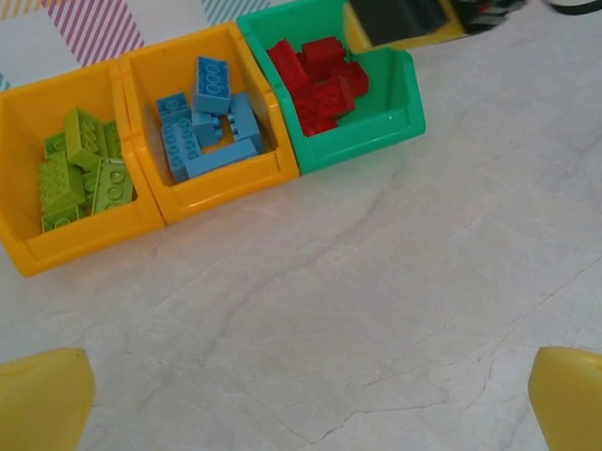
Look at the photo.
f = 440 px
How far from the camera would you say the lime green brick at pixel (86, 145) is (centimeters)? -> 41.4 centimeters.
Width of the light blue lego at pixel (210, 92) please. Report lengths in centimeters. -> 3.2 centimeters.
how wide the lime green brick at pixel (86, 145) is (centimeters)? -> 3.9 centimeters.
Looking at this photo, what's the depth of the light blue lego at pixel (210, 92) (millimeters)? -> 413 millimeters.
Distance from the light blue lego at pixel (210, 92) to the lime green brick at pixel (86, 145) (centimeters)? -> 12.8 centimeters.
